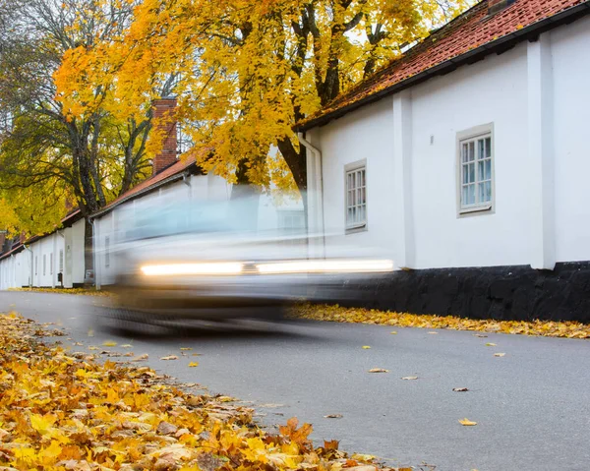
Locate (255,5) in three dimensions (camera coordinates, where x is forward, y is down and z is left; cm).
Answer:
(1966, -525, 91)

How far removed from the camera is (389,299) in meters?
18.5

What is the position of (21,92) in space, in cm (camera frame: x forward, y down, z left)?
(3662, -606, 1165)

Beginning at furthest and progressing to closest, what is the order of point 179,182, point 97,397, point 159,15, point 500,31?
1. point 179,182
2. point 159,15
3. point 500,31
4. point 97,397

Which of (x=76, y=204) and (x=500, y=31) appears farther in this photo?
(x=76, y=204)

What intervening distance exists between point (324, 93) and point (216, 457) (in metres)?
19.6

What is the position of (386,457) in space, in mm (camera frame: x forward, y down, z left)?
(4984, 1286, -532)

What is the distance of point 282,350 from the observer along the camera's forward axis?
1065 centimetres

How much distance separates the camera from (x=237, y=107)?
70.2ft

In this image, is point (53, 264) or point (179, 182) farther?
point (53, 264)

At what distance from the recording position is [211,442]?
4.80m

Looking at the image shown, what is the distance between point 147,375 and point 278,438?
12.4 ft

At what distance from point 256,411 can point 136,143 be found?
157 ft

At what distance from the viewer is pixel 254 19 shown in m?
20.2

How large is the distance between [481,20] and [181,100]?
7565 millimetres

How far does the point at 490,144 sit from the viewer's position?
16.0 meters

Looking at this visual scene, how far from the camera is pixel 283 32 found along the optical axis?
21.2m

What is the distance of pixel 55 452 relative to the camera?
4316 millimetres

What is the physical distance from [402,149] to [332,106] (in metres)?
3.79

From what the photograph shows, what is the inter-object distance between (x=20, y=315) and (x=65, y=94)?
5890mm

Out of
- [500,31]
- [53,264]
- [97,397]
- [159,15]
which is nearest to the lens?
[97,397]

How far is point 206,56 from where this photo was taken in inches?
836

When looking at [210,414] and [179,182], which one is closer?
[210,414]
